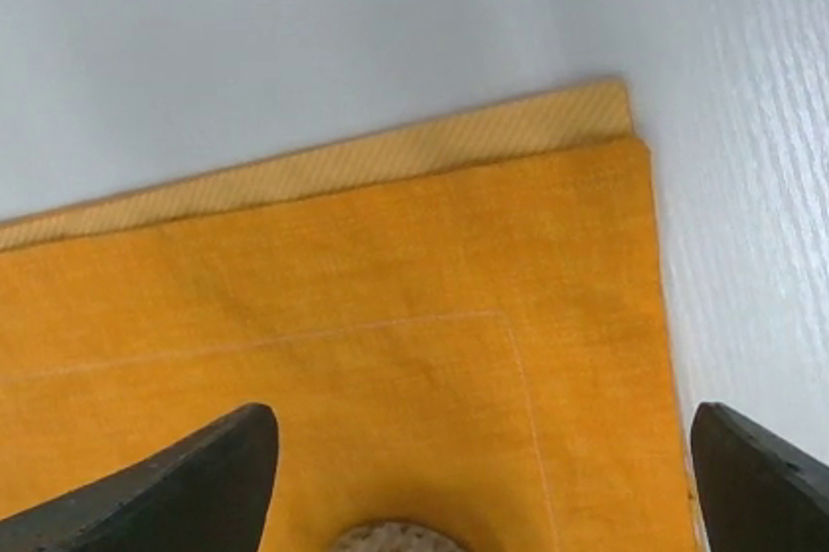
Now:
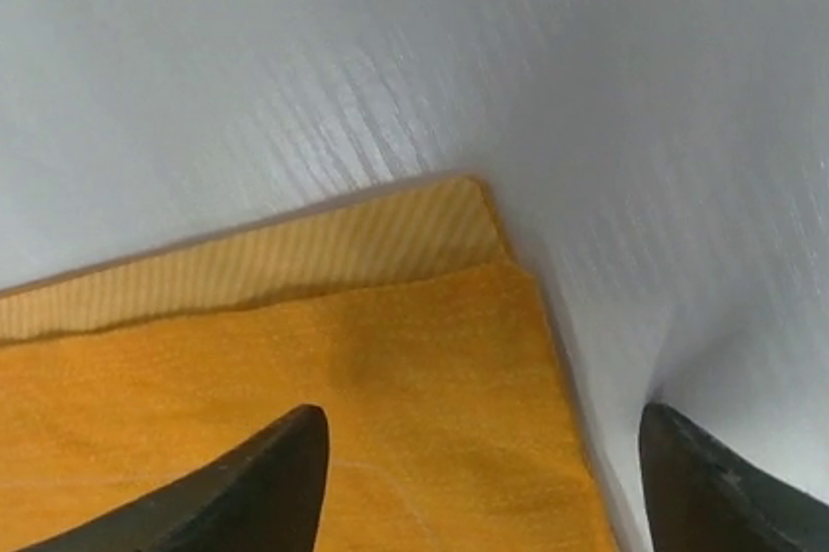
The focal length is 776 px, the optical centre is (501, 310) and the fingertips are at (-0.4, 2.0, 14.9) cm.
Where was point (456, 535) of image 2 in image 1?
[548, 378]
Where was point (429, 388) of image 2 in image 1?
[559, 238]
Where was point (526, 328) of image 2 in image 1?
[641, 185]
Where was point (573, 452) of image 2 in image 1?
[655, 289]
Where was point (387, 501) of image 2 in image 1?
[498, 350]
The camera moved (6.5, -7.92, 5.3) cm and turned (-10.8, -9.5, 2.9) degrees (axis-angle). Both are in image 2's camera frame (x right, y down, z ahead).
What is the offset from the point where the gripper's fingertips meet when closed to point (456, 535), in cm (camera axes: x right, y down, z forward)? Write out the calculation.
Same point in image 1: (548, 378)
Lens distortion: small
Without the rotation = (548, 378) rotated by (10.8, 9.5, -2.9) degrees = (680, 225)
Shift in y = 225 − 535 = -310 px
Pixels from centre = 225 − 310 = -85 px
Depth = (focal length × move down − pixels from centre × move ahead) / shift = (776 × (-7.92) − (-85) × 5.3) / (-310) = (-6145.92 − (-450.5)) / (-310) = -5695.42 / (-310) = 18.4 cm
Right of the camera = (x − centre x) × depth / focal length = (456 − 501) × 18.4 / 776 = -1.1 cm
Down from the camera = (y − centre y) × depth / focal length = (535 − 310) × 18.4 / 776 = 5.3 cm
From the fingertips = (right, down, depth) − fingertips = (-1.1, 5.3, 18.4) − (-0.4, 2.0, 14.9) = (-0.7, 3.3, 3.5) cm
Between the fingers? no
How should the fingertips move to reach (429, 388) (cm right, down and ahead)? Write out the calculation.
Same point in image 1: (559, 238)
Lens distortion: small
Without the rotation = (559, 238) rotated by (10.8, 9.5, -2.9) degrees = (688, 75)
Shift in y = 75 − 388 = -313 px
Pixels from centre = 75 − 310 = -235 px
Depth = (focal length × move down − pixels from centre × move ahead) / shift = (776 × (-7.92) − (-235) × 5.3) / (-313) = (-6145.92 − (-1245.5)) / (-313) = -4900.42 / (-313) = 15.7 cm
Right of the camera = (x − centre x) × depth / focal length = (429 − 501) × 15.7 / 776 = -1.5 cm
Down from the camera = (y − centre y) × depth / focal length = (388 − 310) × 15.7 / 776 = 1.6 cm
From the fingertips = (right, down, depth) − fingertips = (-1.5, 1.6, 15.7) − (-0.4, 2.0, 14.9) = (-1.1, -0.4, 0.8) cm
Between the fingers? maybe
